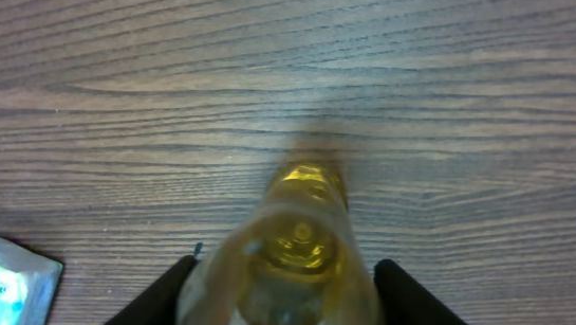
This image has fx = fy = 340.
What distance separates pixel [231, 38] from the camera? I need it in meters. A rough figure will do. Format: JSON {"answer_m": 0.19}
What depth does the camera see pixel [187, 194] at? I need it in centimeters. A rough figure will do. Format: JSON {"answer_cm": 20}
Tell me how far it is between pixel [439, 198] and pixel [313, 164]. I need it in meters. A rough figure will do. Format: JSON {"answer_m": 0.07}
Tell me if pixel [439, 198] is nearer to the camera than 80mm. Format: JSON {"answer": false}
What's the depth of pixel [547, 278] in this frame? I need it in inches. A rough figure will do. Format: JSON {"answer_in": 7}
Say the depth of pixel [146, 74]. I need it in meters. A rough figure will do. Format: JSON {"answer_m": 0.19}
